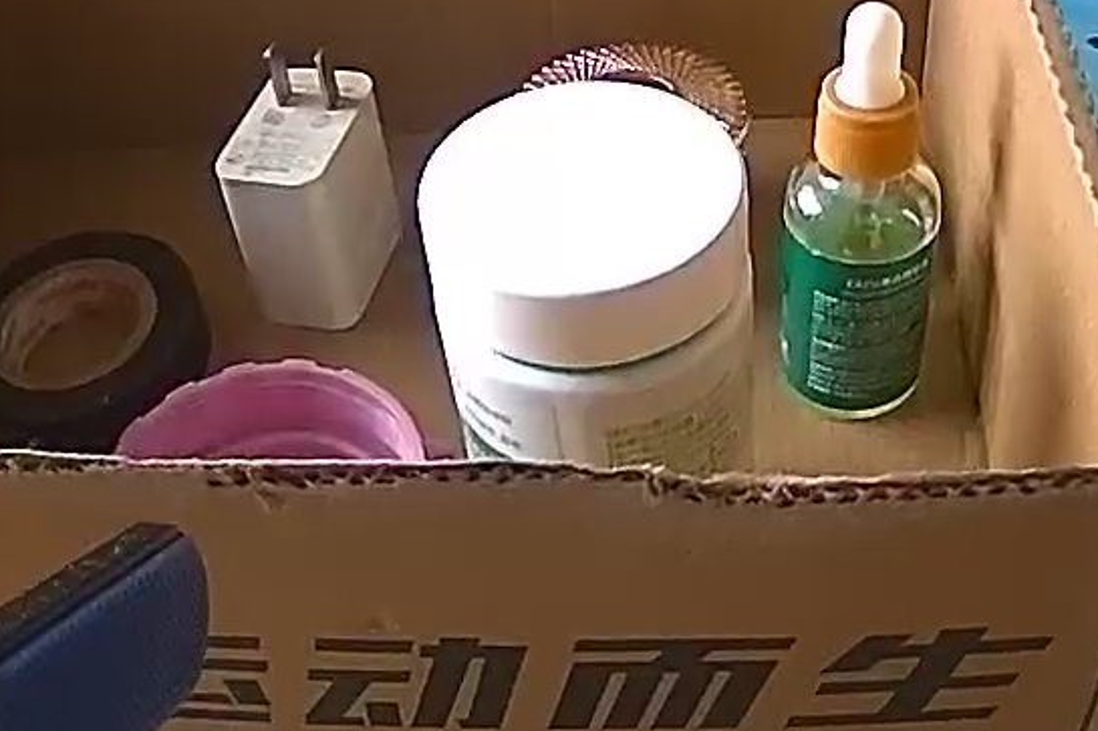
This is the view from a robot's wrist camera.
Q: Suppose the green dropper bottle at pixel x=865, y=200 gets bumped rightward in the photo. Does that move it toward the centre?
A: No.
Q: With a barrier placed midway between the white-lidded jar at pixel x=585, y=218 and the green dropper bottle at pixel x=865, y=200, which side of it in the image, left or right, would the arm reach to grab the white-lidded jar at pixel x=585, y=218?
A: Left.
